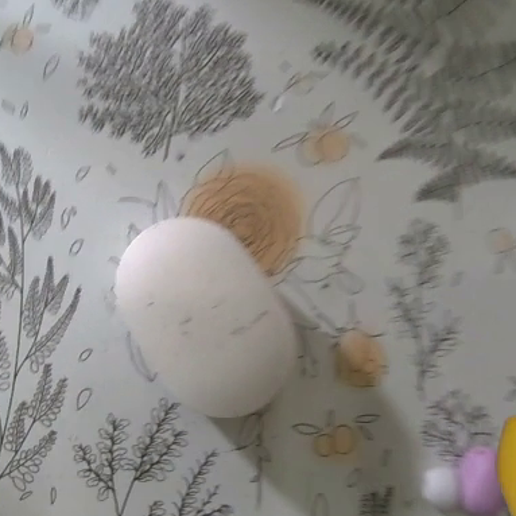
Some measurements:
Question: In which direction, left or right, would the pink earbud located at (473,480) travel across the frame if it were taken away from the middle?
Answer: right

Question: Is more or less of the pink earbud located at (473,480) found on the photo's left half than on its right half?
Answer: less

